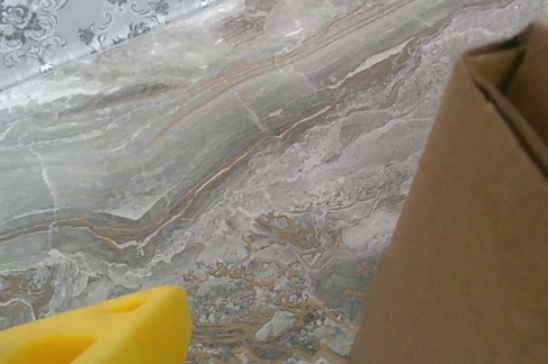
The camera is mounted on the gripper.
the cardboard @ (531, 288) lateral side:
right
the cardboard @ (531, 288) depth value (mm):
60
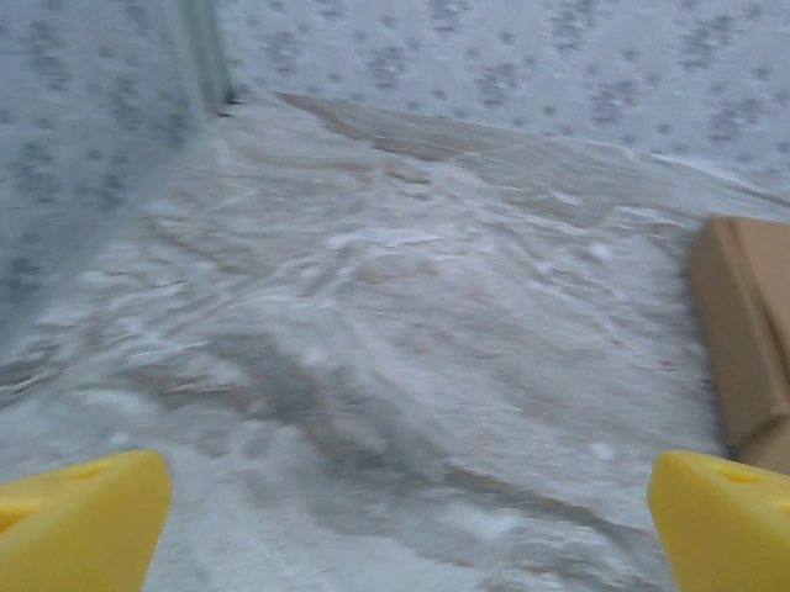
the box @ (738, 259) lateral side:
right
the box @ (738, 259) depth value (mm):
304
